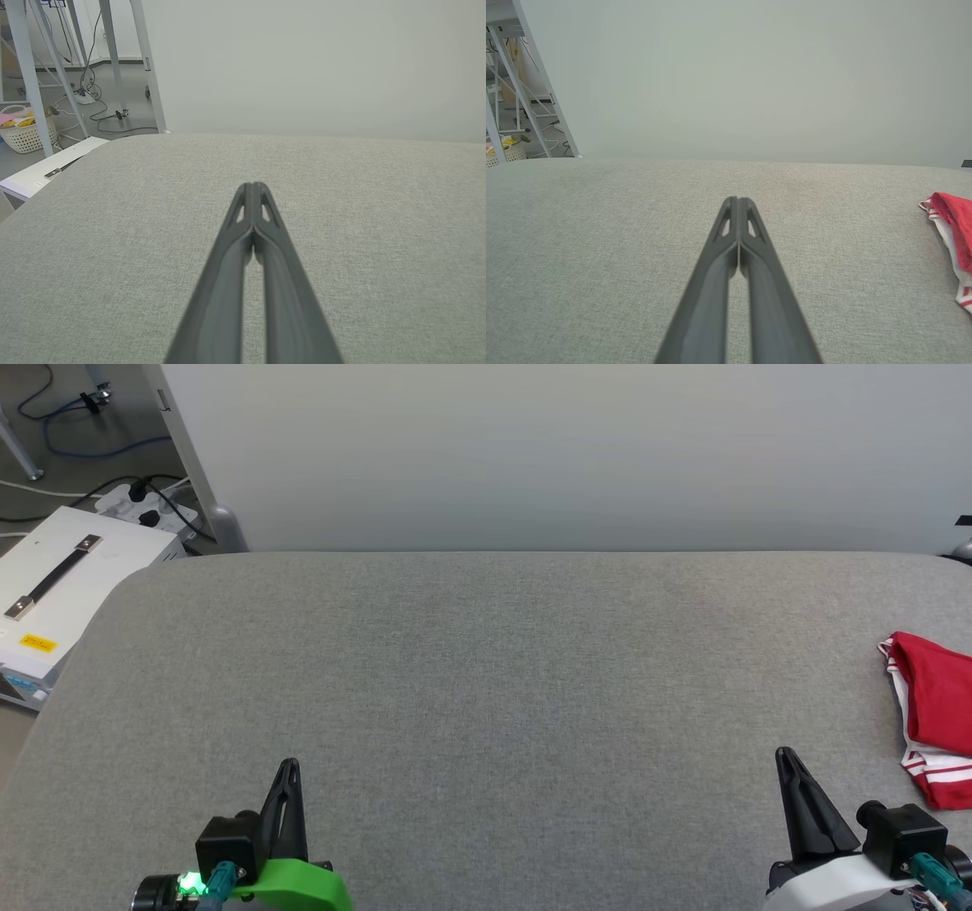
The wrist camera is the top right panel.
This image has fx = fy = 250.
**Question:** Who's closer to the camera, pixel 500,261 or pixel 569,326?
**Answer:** Pixel 569,326.

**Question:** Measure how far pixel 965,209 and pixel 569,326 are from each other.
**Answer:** Approximately 0.418 metres.

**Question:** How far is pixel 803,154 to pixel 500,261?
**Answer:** Approximately 0.635 metres.

